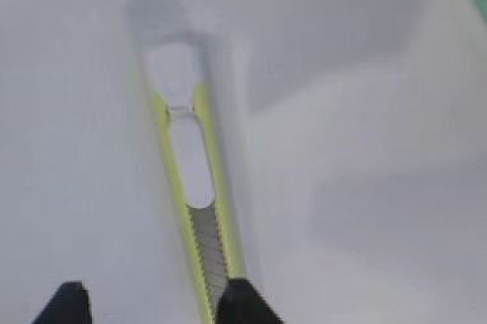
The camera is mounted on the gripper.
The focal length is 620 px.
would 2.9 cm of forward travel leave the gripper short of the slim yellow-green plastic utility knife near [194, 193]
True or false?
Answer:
True
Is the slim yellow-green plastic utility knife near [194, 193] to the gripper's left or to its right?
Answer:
I'm going with right.
